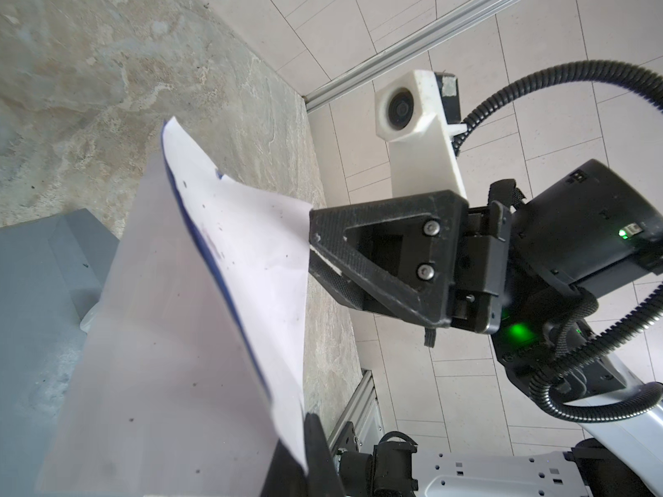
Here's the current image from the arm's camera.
So how far away from us is pixel column 390, row 469 in this picture?
Answer: Estimated at 437 millimetres.
How far apart are pixel column 390, row 469 and pixel column 4, row 164 in real space, point to point?
Answer: Estimated: 570 millimetres.
How big is the depth gap between pixel column 454, row 430 and pixel column 8, row 229?
Answer: 575 millimetres behind.
Guess how far pixel column 572, row 145 is from the lens.
Answer: Somewhere near 642 millimetres.
How far is pixel column 572, row 145 away from pixel column 454, row 430?
Answer: They're about 658 millimetres apart.
In three-dimensional space, how far apart are pixel column 20, row 104 and pixel column 50, row 58?
Answer: approx 55 millimetres
What's the range from the camera to pixel column 20, row 104?
Answer: Looks like 188 millimetres.
From the camera's viewpoint, is pixel column 4, row 164 closer in than pixel column 50, row 58?
Answer: yes
